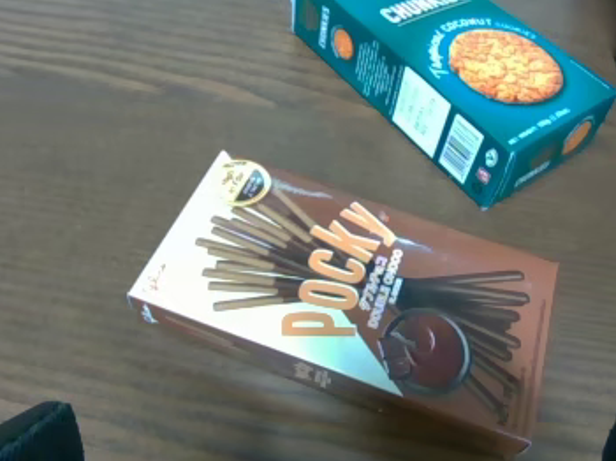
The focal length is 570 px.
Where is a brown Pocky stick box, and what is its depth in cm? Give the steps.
Position in the image: (352, 321)
Edges: (169, 228), (543, 363)
Size in the image = sqrt((543 - 169)^2 + (363 - 228)^2) = 398 px
True size: about 14.5 cm
Depth = focal length * true size / size in the image = 570 * 14.5 / 398 = 20.8 cm
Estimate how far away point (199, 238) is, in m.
0.216
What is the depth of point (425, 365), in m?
0.196
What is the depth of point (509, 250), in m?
0.228
